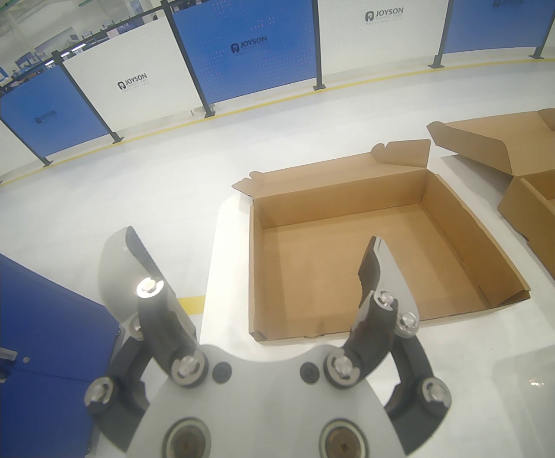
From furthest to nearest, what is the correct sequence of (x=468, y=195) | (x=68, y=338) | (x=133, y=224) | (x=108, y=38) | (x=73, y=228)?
(x=108, y=38), (x=73, y=228), (x=133, y=224), (x=68, y=338), (x=468, y=195)

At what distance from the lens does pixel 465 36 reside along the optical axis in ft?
6.916

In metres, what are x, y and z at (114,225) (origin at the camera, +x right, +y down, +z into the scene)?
(-1.314, -0.028, 1.717)

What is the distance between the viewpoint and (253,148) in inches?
79.67

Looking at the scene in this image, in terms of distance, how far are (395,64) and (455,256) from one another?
333.3 cm

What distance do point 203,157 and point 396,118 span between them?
1.880 metres

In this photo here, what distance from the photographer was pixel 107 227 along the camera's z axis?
173.1 centimetres

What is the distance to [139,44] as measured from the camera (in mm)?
2146

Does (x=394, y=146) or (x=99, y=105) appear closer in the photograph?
(x=394, y=146)

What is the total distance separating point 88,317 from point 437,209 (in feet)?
4.231

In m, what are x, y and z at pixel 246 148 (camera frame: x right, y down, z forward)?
(-0.226, -0.804, 2.052)

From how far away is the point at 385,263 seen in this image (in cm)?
9.8

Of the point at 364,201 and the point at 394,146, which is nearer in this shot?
the point at 364,201

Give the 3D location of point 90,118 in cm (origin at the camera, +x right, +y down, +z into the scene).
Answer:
(-251.0, -155.1, 274.4)

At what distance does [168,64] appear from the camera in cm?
233.6

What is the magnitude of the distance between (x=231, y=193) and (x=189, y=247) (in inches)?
21.35

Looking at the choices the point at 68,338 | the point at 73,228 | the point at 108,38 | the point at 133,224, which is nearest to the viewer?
the point at 68,338

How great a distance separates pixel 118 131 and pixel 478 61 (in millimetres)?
5046

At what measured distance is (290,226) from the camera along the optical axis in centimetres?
40.4

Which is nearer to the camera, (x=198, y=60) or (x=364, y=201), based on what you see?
(x=364, y=201)

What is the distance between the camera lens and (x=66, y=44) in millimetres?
2185

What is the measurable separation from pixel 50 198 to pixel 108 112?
4.475ft

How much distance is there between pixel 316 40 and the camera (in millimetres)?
2224
